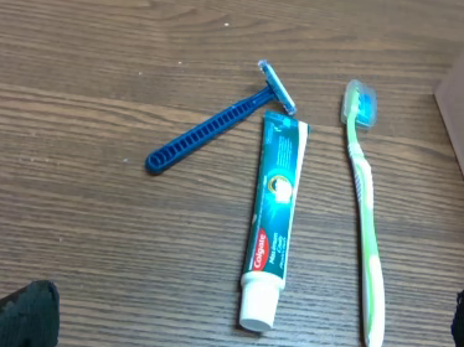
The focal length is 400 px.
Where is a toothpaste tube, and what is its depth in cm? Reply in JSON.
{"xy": [284, 129], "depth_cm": 26.7}
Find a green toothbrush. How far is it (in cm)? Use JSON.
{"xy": [359, 114], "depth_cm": 29.9}
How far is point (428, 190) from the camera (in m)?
0.271
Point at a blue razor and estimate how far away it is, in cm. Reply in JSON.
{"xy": [190, 140], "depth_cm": 25.5}
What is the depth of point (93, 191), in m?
0.230
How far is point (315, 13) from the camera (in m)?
0.381
